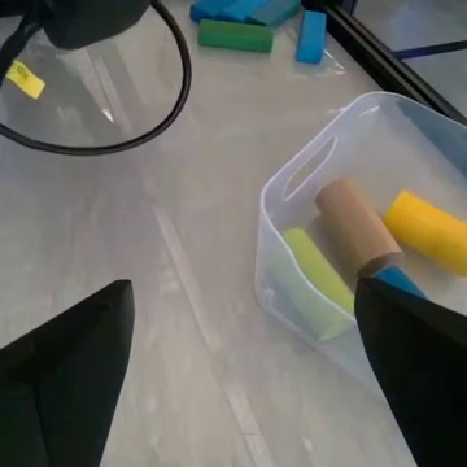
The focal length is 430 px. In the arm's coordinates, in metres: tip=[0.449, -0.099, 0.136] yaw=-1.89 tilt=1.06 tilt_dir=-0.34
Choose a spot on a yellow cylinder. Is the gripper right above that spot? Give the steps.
Yellow cylinder: at (437, 231)
Where the gripper would land: (208, 442)
Offset right in the image ~ 0.143 m
Offset up in the image ~ 0.117 m
Image right, in the arm's axes = (cos(yaw), sin(yaw)) = (cos(-1.89), sin(-1.89)) = (-0.314, -0.949)
Image up, in the arm's axes = (-sin(yaw), cos(yaw)) = (0.949, -0.314)
Move = offset right * image right + offset up * image up = 0.143 * (-0.314, -0.949) + 0.117 * (0.949, -0.314) = (0.066, -0.172) m
New position = tip + move = (0.449, -0.099) + (0.066, -0.172) = (0.515, -0.271) m
Distance to move = sqrt(0.066**2 + (-0.172)**2) = 0.184 m
Lined up (within 0.02 m)? 0.184 >= 0.02, so no
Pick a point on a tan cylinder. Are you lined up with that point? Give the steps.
Tan cylinder: at (357, 221)
Where the gripper would land: (208, 442)
Offset right in the image ~ 0.090 m
Offset up in the image ~ 0.119 m
Image right, in the arm's axes = (cos(yaw), sin(yaw)) = (cos(-1.89), sin(-1.89)) = (-0.314, -0.949)
Image up, in the arm's axes = (-sin(yaw), cos(yaw)) = (0.949, -0.314)
Move = offset right * image right + offset up * image up = 0.090 * (-0.314, -0.949) + 0.119 * (0.949, -0.314) = (0.085, -0.123) m
New position = tip + move = (0.449, -0.099) + (0.085, -0.123) = (0.534, -0.222) m
Distance to move = sqrt(0.085**2 + (-0.123)**2) = 0.150 m
Lined up (within 0.02 m)? 0.150 >= 0.02, so no
